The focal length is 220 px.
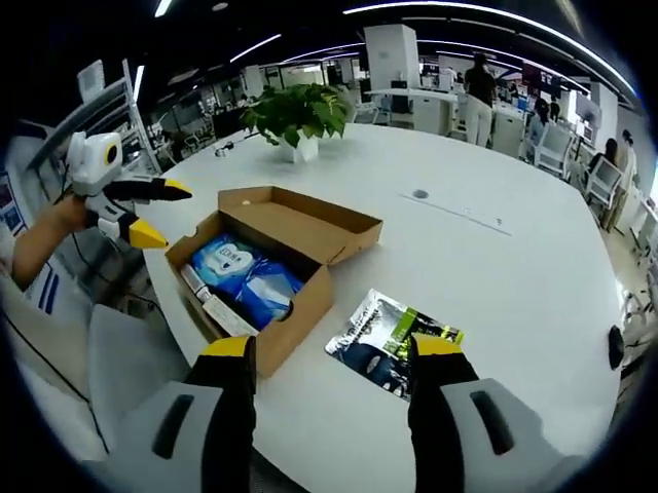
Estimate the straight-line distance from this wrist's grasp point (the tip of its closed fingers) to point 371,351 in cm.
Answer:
16.3

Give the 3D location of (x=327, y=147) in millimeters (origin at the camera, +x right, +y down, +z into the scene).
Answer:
(-10, -389, 825)

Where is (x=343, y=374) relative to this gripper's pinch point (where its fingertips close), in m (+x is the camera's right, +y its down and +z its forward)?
(0.007, 0.114, 0.114)

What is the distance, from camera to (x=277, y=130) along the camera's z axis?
2.046 ft

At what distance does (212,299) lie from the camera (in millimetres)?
275

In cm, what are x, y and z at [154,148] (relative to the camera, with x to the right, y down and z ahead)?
(-429.4, -231.5, 362.5)

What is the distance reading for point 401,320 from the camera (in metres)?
0.282

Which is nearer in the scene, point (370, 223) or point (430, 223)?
point (370, 223)

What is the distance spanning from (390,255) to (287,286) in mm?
193

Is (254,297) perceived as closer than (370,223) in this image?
Yes

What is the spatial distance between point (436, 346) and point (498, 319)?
27.4cm

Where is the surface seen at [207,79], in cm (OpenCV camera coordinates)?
(-350.3, -466.1, 410.0)

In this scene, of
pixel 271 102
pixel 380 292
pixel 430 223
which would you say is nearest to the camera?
pixel 380 292

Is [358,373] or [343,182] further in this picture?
[343,182]

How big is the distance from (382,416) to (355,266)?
245mm

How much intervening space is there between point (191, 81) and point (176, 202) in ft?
20.685

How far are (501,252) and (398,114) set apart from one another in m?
4.580

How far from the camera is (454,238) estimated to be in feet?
1.239

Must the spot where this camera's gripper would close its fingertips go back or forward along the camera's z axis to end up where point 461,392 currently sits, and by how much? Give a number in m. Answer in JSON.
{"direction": "back", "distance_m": 0.079}

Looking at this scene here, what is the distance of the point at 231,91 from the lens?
15.418 feet

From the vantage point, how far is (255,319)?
0.261 m

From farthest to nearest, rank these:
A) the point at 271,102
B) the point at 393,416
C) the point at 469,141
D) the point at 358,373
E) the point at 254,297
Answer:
1. the point at 469,141
2. the point at 271,102
3. the point at 254,297
4. the point at 358,373
5. the point at 393,416

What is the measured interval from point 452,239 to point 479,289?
0.120m

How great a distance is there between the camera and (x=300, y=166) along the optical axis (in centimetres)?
71.5

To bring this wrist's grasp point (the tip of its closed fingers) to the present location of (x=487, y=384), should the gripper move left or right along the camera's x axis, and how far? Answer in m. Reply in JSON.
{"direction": "right", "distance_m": 0.045}

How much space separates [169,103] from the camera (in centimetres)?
384.1

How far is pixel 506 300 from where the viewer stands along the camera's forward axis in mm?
261
